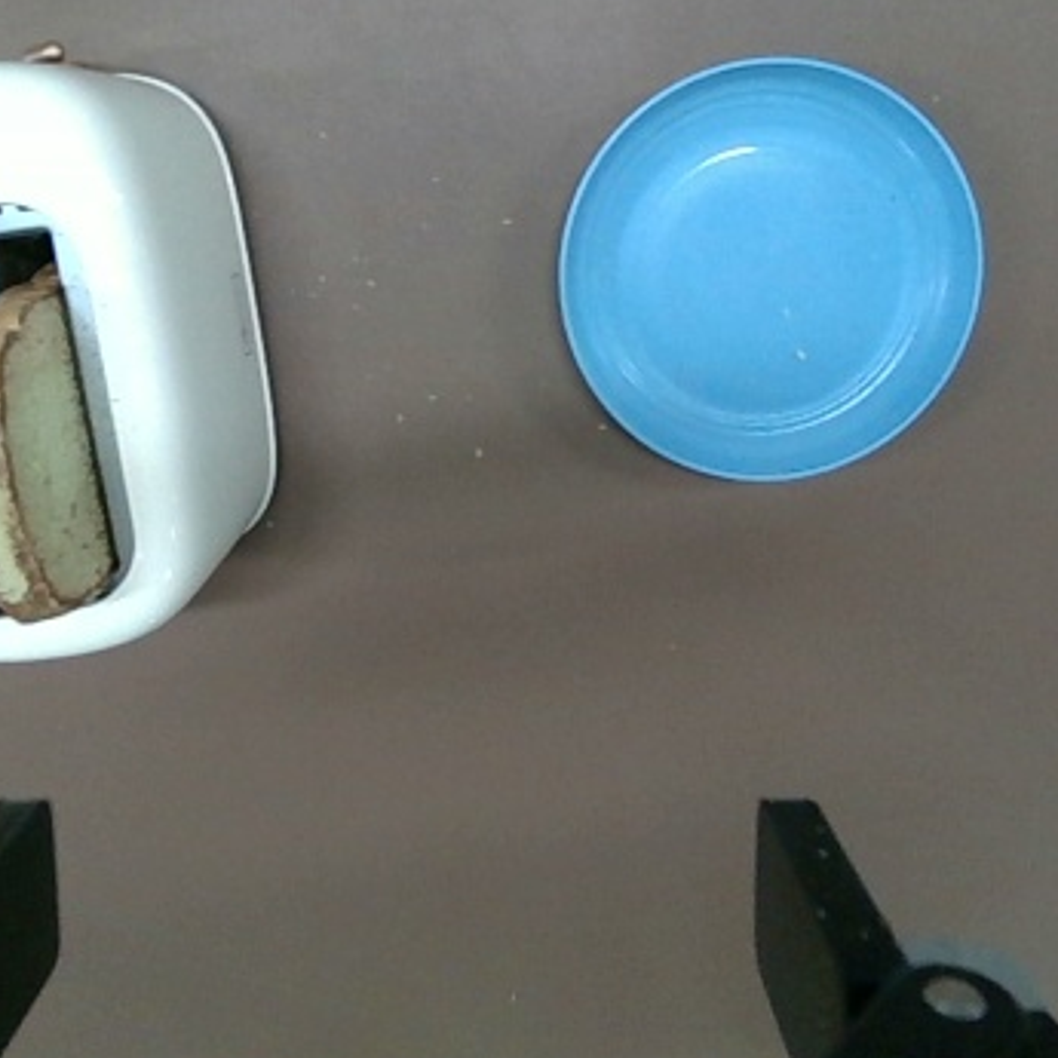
**Question:** So the gripper opens to 84 mm. Is the blue plate located at (771, 268) narrow enough for it?
**Answer:** nope

**Question:** which way must the blue plate located at (771, 268) travel sideways to end up centred in the photo?
**Answer:** left

